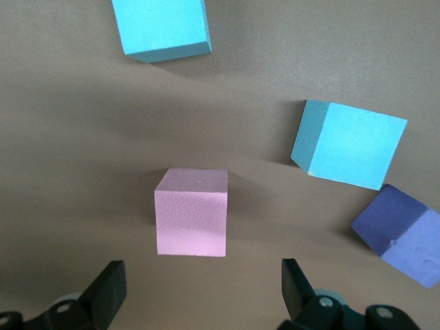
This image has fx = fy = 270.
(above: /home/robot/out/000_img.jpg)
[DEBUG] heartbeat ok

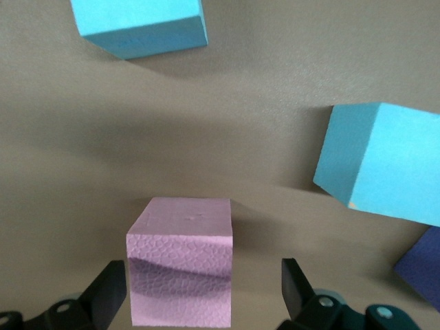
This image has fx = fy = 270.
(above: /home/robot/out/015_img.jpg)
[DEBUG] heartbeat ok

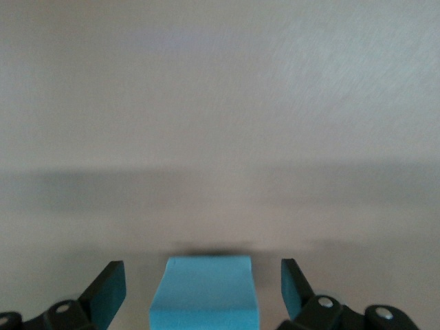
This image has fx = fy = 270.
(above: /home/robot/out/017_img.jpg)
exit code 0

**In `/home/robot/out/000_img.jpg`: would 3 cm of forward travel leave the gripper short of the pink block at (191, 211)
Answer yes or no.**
yes

